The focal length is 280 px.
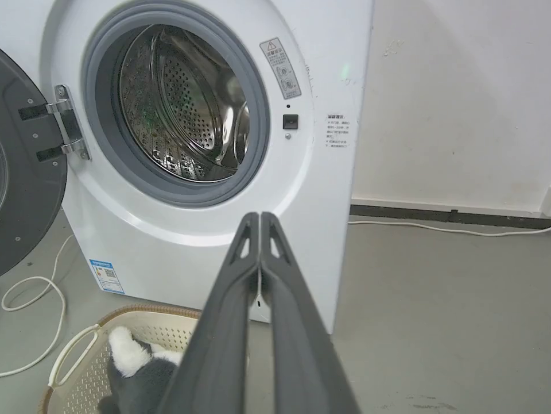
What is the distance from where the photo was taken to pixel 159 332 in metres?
0.542

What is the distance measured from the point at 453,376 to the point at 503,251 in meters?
0.489

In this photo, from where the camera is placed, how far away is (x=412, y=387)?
552 millimetres

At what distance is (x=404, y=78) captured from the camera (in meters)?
0.811

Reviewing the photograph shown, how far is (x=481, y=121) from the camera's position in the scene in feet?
2.727

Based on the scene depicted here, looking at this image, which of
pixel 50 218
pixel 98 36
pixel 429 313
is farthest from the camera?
pixel 429 313

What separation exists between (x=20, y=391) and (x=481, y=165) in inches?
51.48

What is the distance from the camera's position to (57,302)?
2.354ft

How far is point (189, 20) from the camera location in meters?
0.363

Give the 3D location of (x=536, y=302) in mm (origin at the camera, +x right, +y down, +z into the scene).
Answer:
(635, 233, 710)

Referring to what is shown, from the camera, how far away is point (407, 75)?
2.645 feet

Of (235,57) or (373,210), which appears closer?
(235,57)

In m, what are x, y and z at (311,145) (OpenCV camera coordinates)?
(0.051, -0.090, 0.416)

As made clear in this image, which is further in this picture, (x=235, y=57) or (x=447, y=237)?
(x=447, y=237)

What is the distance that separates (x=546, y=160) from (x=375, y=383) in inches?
32.61

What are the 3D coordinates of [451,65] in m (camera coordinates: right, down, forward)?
(0.474, -0.380, 0.778)

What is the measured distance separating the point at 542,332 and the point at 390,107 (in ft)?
2.162

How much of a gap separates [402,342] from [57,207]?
2.490 feet

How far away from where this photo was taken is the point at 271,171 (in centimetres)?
46.3

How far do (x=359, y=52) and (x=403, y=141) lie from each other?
24.72 inches

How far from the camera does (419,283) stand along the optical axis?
0.776m

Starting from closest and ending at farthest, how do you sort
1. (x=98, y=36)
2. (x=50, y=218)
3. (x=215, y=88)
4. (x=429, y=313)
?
1. (x=98, y=36)
2. (x=50, y=218)
3. (x=429, y=313)
4. (x=215, y=88)

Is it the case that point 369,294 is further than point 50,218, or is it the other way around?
point 369,294
